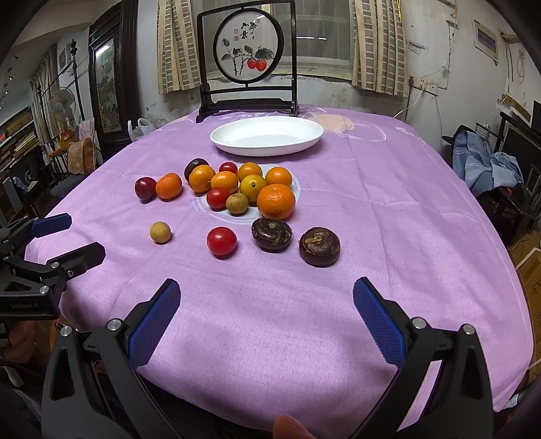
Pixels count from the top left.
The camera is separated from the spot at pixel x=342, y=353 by 12.2 cm.
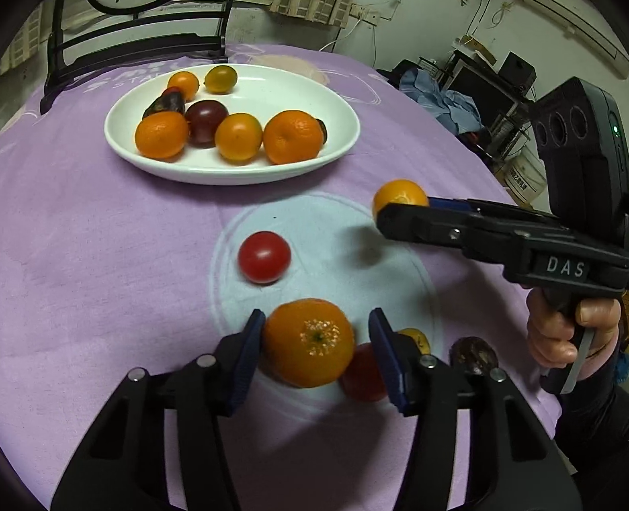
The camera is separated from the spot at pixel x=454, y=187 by 28.1 cm.
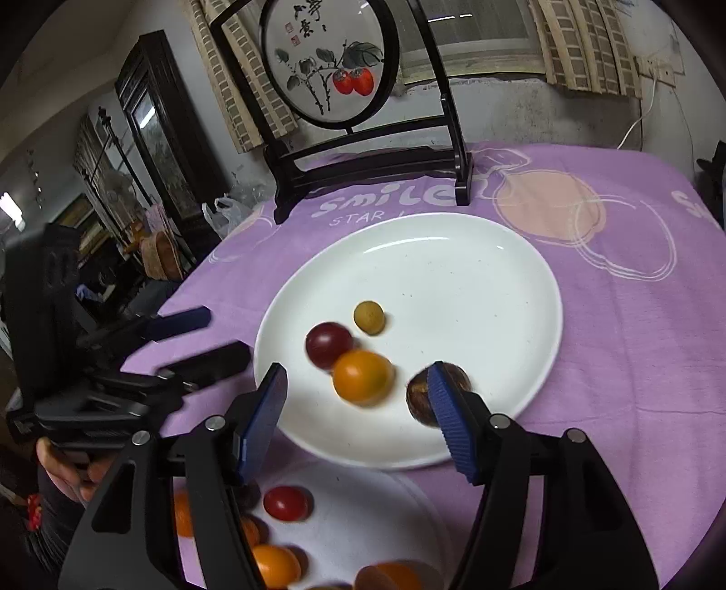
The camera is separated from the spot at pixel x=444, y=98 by 29.5 cm.
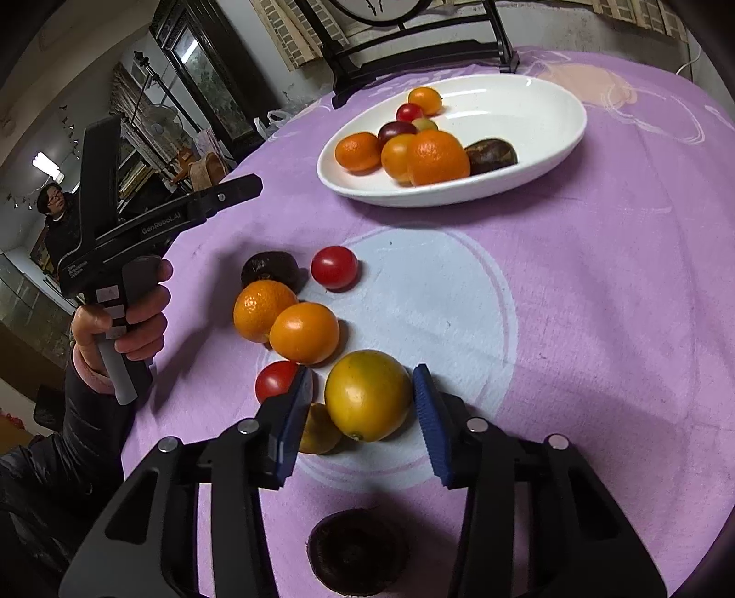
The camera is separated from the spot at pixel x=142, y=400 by 22.6 cm.
